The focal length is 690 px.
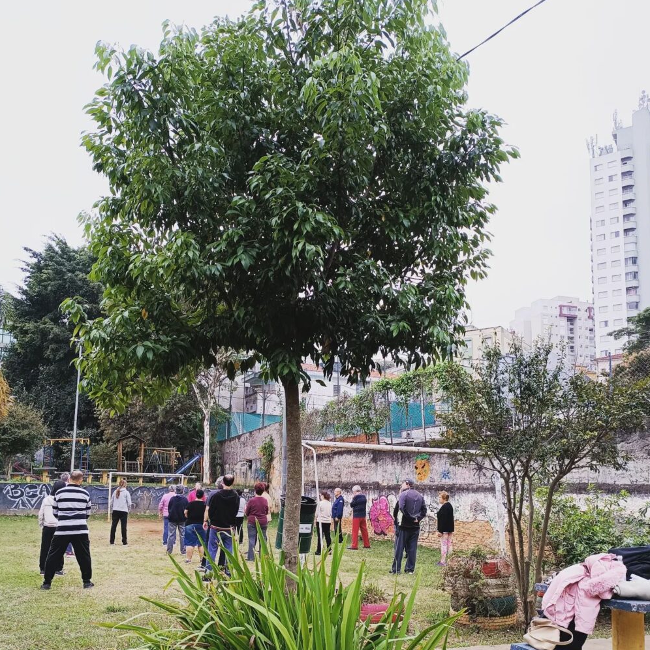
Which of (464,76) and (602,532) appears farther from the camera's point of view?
(602,532)

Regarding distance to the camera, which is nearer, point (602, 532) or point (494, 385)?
point (494, 385)

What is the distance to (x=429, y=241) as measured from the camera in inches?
282

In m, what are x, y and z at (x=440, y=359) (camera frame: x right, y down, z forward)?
(1.26, 0.37, 7.47)

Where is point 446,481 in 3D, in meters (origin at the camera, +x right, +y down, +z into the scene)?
(3.14, 4.07, 17.84)

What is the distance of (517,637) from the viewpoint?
8.18 m

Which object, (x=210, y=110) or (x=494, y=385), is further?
(x=494, y=385)

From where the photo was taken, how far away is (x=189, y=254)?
20.2ft

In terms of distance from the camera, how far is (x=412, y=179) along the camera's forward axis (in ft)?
23.5

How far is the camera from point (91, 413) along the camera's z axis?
40.7m

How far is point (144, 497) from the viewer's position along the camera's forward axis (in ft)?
96.7

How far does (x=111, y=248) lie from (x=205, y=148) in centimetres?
139

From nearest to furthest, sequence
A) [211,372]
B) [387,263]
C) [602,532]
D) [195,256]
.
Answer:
[195,256], [387,263], [602,532], [211,372]

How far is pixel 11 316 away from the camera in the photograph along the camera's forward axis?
76.1 ft

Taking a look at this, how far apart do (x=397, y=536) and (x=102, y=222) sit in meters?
8.89

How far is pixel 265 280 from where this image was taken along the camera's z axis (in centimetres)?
645

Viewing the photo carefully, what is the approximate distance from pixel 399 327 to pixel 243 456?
27.6 metres

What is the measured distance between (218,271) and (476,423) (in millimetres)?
3769

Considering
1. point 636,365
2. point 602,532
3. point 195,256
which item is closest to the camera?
point 195,256

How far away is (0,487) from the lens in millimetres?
26389

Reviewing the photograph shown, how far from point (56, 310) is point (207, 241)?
121ft

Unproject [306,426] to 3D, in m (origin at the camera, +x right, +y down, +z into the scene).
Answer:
(-0.72, 3.93, 26.63)

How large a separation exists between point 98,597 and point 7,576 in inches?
110
